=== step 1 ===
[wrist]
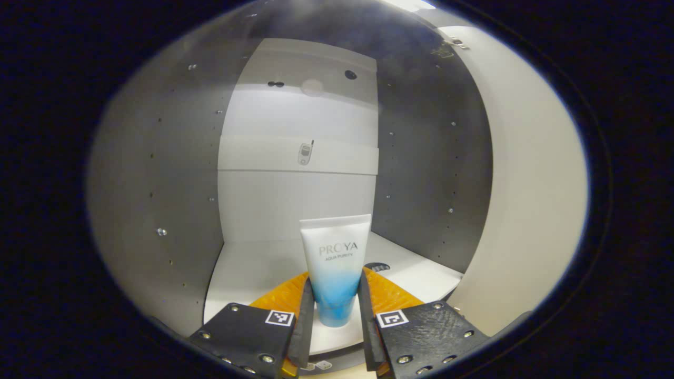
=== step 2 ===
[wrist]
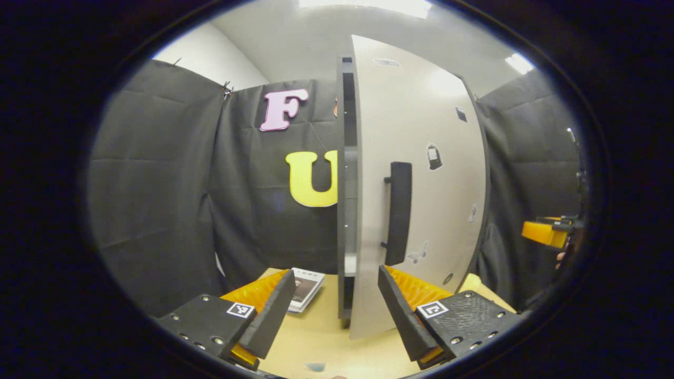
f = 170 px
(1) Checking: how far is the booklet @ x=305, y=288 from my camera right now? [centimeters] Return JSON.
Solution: {"estimate_cm": 56.1}
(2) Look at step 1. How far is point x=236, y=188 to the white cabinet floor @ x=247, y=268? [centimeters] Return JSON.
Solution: {"estimate_cm": 17.2}
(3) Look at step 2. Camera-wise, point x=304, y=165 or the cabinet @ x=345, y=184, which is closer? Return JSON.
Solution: {"estimate": "cabinet @ x=345, y=184"}
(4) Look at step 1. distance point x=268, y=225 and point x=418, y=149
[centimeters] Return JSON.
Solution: {"estimate_cm": 35.5}
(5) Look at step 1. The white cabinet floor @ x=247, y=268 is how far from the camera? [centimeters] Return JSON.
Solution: {"estimate_cm": 21.7}
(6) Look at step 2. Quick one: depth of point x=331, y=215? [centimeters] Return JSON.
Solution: {"estimate_cm": 85.3}
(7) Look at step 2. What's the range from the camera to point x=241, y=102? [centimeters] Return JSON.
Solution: {"estimate_cm": 85.8}
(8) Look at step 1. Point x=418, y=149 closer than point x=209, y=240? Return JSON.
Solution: {"estimate": false}
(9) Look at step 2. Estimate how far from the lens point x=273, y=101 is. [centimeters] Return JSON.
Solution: {"estimate_cm": 88.5}
